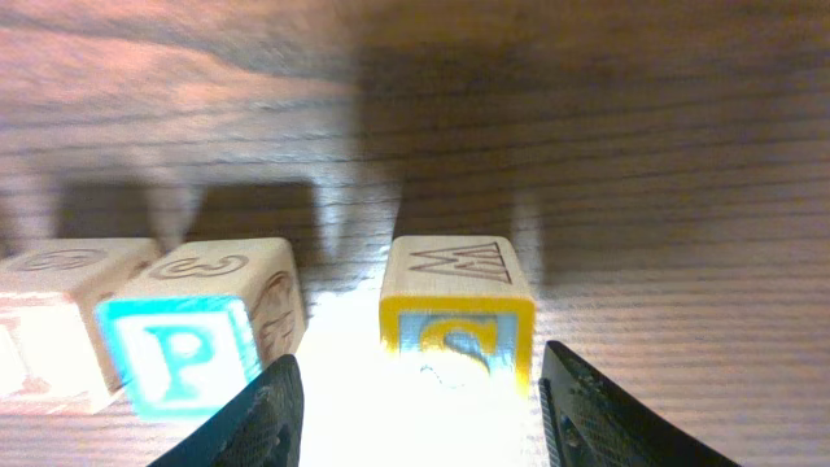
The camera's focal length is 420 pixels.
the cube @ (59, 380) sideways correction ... Left 0.08 meters
